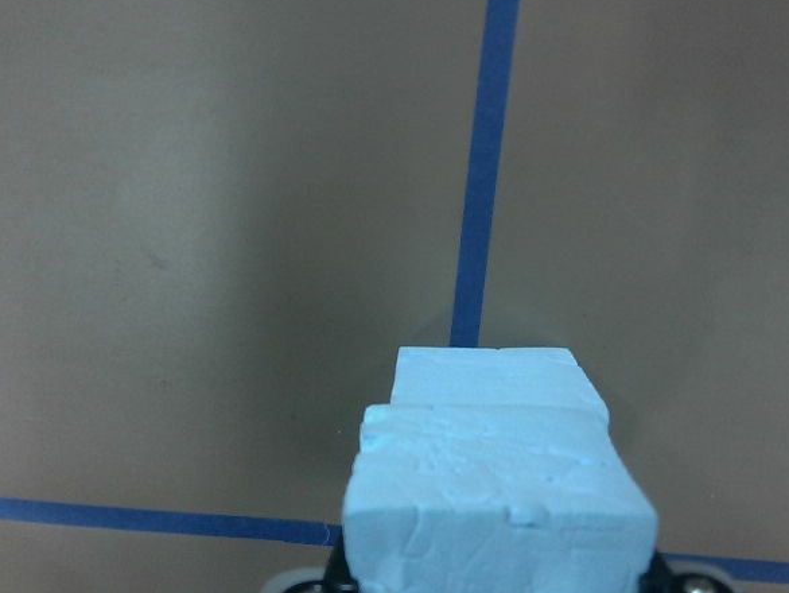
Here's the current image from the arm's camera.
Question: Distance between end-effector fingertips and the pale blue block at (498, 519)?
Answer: 3.6cm.

